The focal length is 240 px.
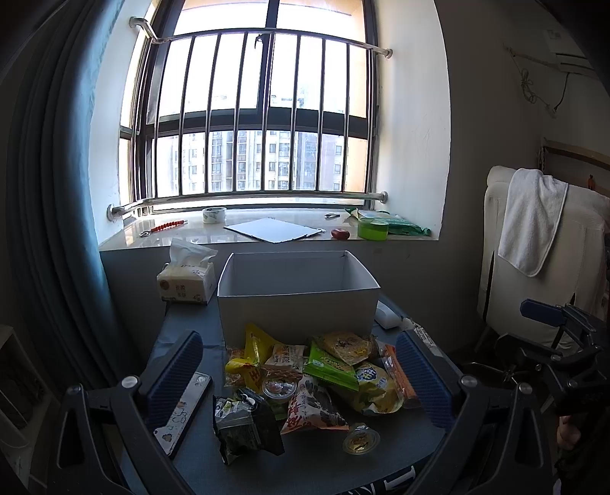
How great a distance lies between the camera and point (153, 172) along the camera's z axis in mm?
863

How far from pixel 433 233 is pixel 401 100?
661mm

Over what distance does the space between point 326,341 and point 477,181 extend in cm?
86.8

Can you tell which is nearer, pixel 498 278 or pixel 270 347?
pixel 270 347

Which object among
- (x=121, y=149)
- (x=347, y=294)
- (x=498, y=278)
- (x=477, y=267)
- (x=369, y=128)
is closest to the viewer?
(x=347, y=294)

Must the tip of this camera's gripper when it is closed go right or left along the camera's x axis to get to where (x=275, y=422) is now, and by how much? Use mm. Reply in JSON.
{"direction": "left", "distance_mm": 29}

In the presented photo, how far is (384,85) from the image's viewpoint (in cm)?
92.2

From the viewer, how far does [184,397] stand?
278 mm

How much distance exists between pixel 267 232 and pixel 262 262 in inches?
6.59

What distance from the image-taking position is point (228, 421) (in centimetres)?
21.2

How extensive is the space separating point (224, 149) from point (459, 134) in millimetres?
975

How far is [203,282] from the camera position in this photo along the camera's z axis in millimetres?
519

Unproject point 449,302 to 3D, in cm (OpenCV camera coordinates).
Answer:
(67.8, 17.4, 90.7)

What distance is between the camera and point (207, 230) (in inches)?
28.94

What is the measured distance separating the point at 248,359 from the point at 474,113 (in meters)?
1.081

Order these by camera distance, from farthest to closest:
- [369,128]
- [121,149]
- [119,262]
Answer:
[369,128] > [121,149] > [119,262]

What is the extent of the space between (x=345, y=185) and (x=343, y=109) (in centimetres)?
39.4

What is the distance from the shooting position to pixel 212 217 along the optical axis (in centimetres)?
83.5

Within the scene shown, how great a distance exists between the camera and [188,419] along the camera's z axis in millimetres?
246

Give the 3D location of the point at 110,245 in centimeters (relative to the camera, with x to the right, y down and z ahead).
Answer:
(-62.3, -6.2, 58.1)

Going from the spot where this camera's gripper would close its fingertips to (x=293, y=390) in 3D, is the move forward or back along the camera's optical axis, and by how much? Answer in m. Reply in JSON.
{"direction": "forward", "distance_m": 0.152}

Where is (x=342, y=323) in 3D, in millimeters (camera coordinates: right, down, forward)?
(79, 110, 423)

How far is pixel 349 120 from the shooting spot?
0.949m

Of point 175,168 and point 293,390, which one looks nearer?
point 293,390

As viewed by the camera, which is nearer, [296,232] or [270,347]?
[270,347]

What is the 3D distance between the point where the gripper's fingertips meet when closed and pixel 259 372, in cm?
21.2

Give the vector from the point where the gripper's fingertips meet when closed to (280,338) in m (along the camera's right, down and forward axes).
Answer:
(-0.037, 0.103, 0.288)
